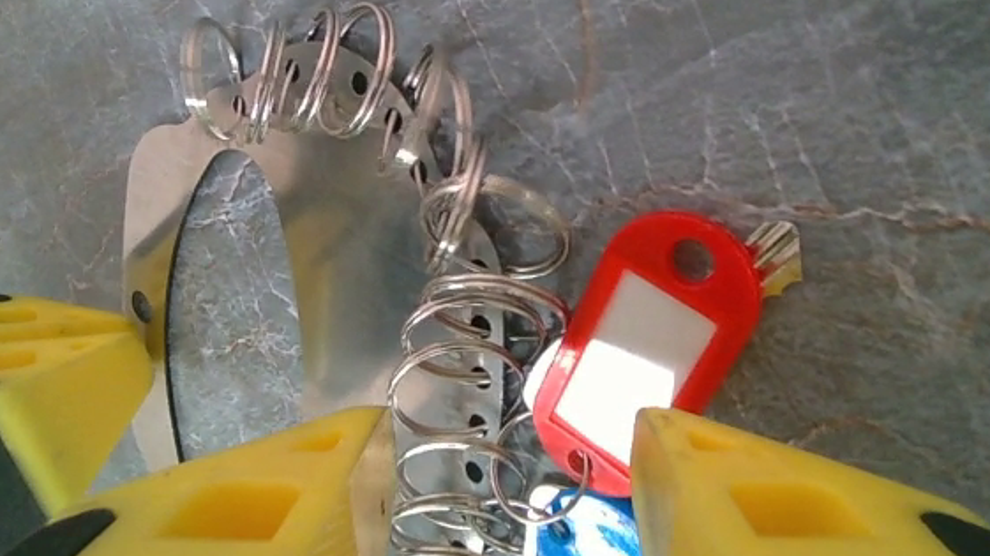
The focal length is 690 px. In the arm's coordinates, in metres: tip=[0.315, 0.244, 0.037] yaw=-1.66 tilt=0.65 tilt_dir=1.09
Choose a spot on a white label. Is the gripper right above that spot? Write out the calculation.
White label: at (648, 343)
Where the gripper would land: (572, 389)
Offset right in the image ≈ 0.011 m
Offset up in the image ≈ 0.011 m
Image right, in the arm's axes = (cos(yaw), sin(yaw)) = (cos(-1.66), sin(-1.66)) = (-0.089, -0.996)
Image up, in the arm's axes = (-sin(yaw), cos(yaw)) = (0.996, -0.089)
Move = offset right * image right + offset up * image up = 0.011 * (-0.089, -0.996) + 0.011 * (0.996, -0.089) = (0.010, -0.012) m
Goal = tip + move = (0.315, 0.244) + (0.010, -0.012) = (0.325, 0.232) m
Length of the move = sqrt(0.010^2 + (-0.012)^2) = 0.016 m
Lined up (within 0.02 m)? 0.016 < 0.02, so yes
